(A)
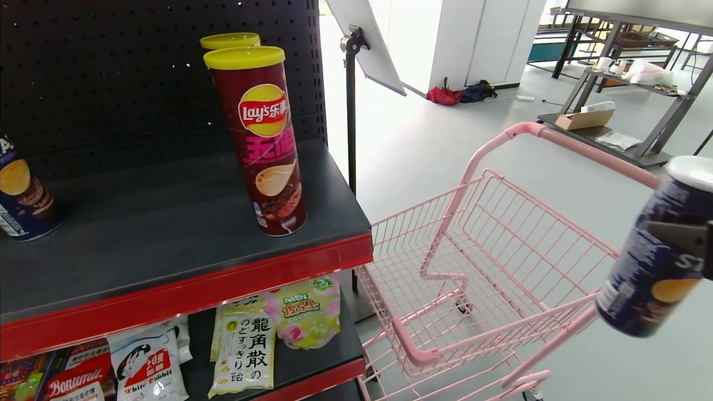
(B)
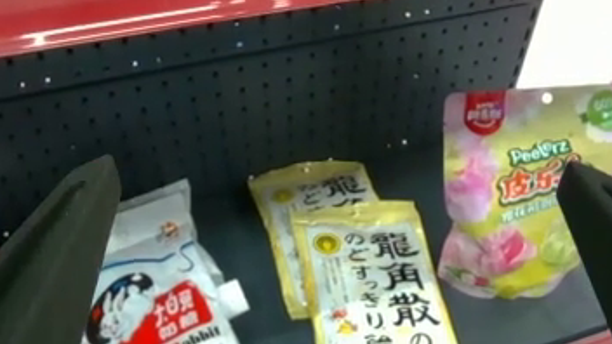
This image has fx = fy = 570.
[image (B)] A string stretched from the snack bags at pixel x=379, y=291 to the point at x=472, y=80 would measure 11.5 in.
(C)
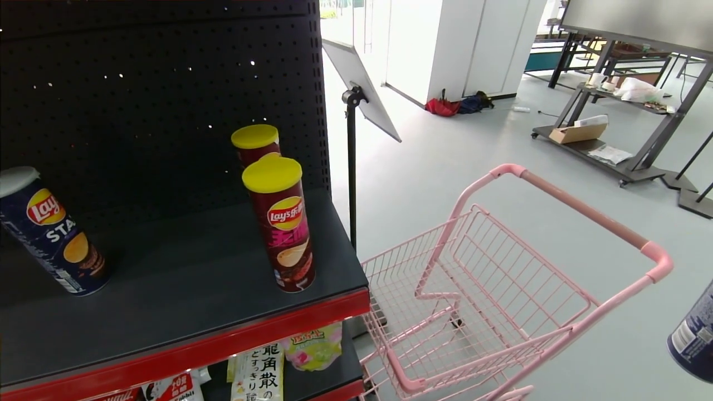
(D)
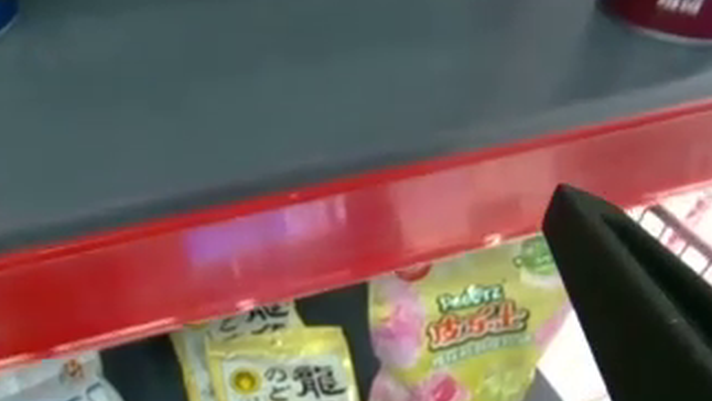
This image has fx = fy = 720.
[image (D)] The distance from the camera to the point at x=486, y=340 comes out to 23.7 in.
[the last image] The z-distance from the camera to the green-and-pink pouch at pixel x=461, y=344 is 23.6 in.
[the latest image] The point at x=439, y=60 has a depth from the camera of 12.9 in.
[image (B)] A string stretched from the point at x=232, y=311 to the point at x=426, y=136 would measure 13.0 in.
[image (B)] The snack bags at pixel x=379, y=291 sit 20.4 in from the camera.
